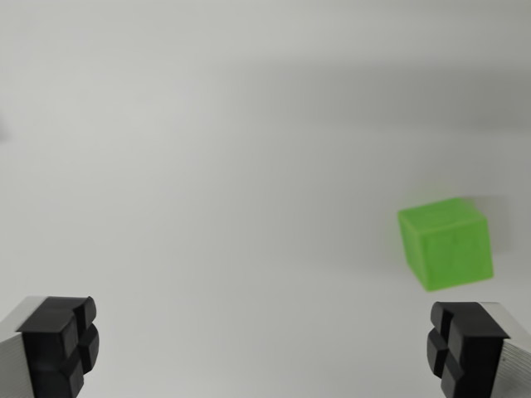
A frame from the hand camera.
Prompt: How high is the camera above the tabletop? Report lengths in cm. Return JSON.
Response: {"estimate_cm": 35.9}

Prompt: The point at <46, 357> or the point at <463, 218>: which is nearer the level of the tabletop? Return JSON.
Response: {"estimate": "point at <463, 218>"}

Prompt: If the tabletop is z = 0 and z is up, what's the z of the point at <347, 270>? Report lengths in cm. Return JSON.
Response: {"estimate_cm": 0.0}

